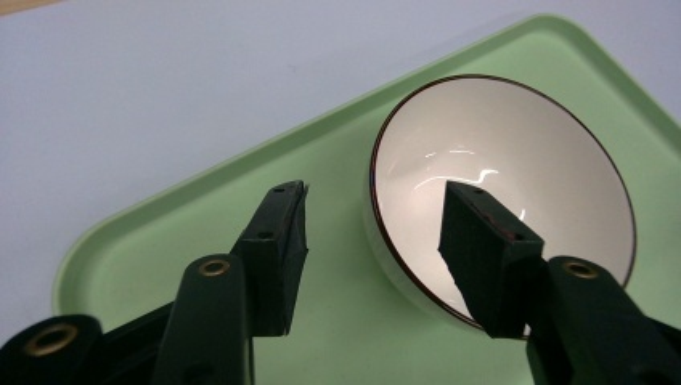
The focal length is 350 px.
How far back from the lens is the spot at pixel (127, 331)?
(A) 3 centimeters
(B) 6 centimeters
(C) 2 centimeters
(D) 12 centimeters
B
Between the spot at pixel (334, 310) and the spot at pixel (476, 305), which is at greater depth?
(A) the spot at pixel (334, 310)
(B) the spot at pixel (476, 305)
A
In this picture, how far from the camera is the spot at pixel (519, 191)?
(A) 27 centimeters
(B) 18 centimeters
B
